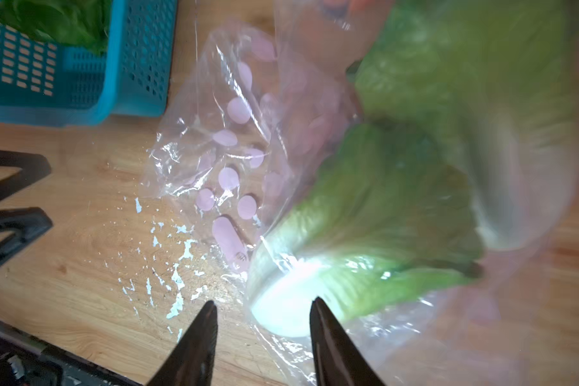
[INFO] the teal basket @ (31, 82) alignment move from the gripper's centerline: left by 340 mm, up by 76 mm
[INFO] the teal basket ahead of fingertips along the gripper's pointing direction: 275 mm
